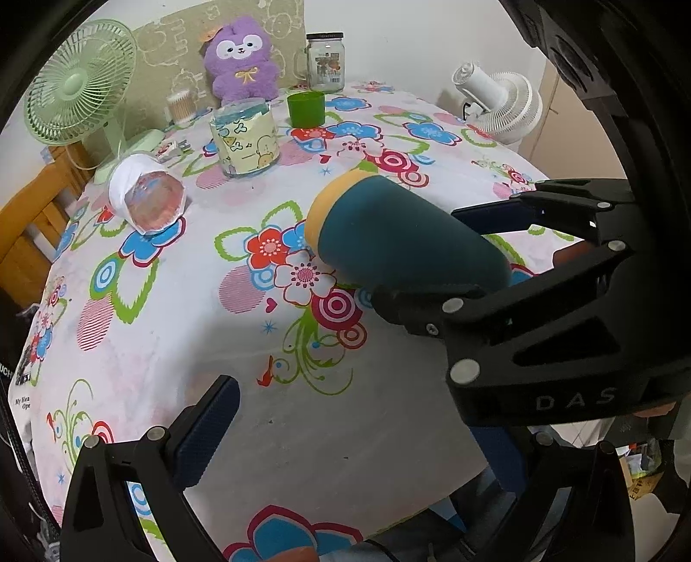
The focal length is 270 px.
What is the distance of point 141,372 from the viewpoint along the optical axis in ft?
0.439

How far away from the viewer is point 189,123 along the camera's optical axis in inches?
14.79

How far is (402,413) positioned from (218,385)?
3.56 inches

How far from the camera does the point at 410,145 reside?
0.275 metres

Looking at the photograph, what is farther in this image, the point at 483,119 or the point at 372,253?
the point at 483,119

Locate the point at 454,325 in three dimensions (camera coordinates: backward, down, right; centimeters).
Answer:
(-7.4, 0.7, 3.2)

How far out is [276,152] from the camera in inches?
9.29

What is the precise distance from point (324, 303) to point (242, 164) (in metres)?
0.173

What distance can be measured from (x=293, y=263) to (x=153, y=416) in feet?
0.460

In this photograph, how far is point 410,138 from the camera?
287 millimetres

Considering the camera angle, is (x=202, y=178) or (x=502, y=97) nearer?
(x=202, y=178)

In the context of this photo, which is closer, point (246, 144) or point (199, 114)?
point (246, 144)

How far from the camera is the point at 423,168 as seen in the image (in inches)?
9.68

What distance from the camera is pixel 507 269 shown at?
4.91 inches

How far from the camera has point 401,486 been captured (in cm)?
10.8

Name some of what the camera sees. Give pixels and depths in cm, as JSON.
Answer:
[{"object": "white fan", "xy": [501, 101], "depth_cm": 50.4}]

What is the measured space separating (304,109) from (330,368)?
0.325m

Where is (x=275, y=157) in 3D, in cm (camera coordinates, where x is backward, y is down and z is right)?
(-24.0, -15.1, -7.6)
